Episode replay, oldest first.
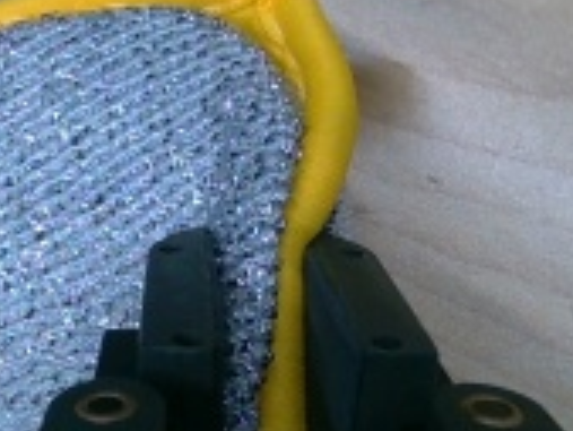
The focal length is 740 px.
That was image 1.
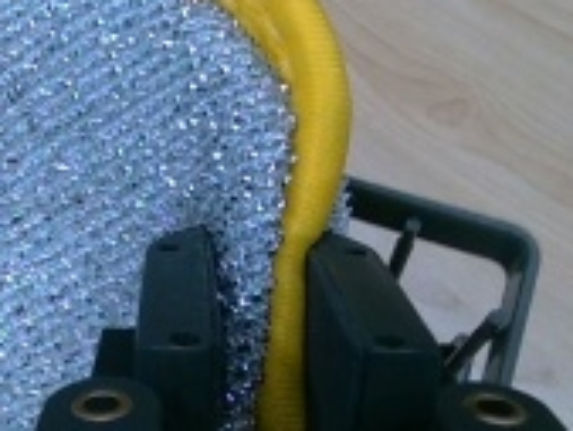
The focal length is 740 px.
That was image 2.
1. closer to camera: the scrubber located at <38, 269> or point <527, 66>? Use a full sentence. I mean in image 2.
Of the scrubber located at <38, 269> and point <527, 66>, nearest the camera position is the scrubber located at <38, 269>.
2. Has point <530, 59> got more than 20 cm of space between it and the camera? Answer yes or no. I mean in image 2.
yes
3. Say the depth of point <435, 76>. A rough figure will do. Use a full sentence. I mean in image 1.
Looking through the camera, point <435, 76> is about 14 cm away.
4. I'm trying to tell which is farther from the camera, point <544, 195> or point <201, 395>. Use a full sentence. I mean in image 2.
Of the pair point <544, 195> and point <201, 395>, the one farther out is point <544, 195>.
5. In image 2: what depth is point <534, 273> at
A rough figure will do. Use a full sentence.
The camera's distance to point <534, 273> comes out to 12 cm.
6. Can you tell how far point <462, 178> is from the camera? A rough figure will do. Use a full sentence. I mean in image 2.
The range from the camera to point <462, 178> is 26 cm.
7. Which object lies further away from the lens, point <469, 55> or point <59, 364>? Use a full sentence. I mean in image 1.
Looking at point <469, 55> and point <59, 364>, the one further back is point <469, 55>.
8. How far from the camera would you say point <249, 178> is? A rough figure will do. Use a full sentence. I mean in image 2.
The camera is separated from point <249, 178> by 10 cm.
